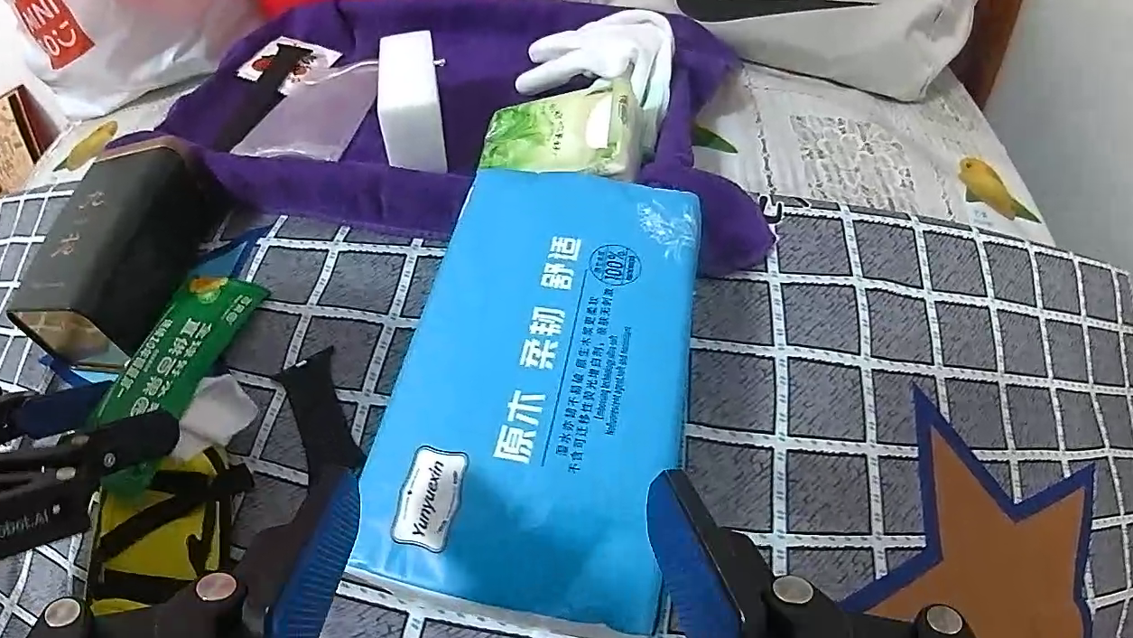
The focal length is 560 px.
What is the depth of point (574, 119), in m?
0.238
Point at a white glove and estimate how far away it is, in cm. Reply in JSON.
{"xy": [608, 51], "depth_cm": 27.9}
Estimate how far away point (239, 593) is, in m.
0.071
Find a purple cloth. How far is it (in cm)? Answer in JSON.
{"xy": [329, 173], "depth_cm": 25.4}
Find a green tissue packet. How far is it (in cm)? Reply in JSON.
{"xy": [563, 136], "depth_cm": 23.7}
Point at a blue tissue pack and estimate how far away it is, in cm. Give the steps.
Location: (545, 389)
Opposite edges: (397, 377), (684, 417)
Size in pixels = √((684 − 397)² + (417 − 377)²) = 290 px
Real size ≈ 8.4 cm
Depth = focal length × real size ÷ size in pixels = 560 × 8.4 ÷ 290 = 16.2 cm
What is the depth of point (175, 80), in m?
0.409
